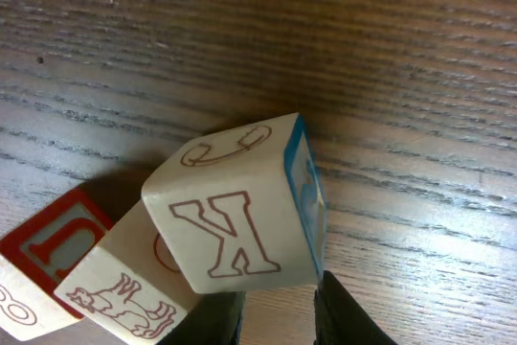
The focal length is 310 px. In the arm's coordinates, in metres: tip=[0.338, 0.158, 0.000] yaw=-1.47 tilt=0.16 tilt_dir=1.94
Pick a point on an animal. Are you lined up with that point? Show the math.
Animal: at (110, 302)
Where the gripper would land: (280, 264)
Offset right in the picture ≈ -0.039 m
Offset up in the picture ≈ 0.008 m, after correcting for the viewing angle (in raw pixels, the point is below the landing spot)
Picture right, in the arm's axes = (cos(yaw), sin(yaw)) = (cos(-1.47), sin(-1.47)) = (0.101, -0.995)
Picture up, in the arm's axes = (-sin(yaw), cos(yaw)) = (0.995, 0.101)
Move = offset right * picture right + offset up * picture up = -0.039 * (0.101, -0.995) + 0.008 * (0.995, 0.101) = (0.004, 0.040) m
Target = tip + move = (0.338, 0.158) + (0.004, 0.040) = (0.342, 0.198) m
Distance to move = sqrt(0.004^2 + 0.040^2) = 0.040 m
Lined up (within 0.02 m)? 0.040 >= 0.02, so no
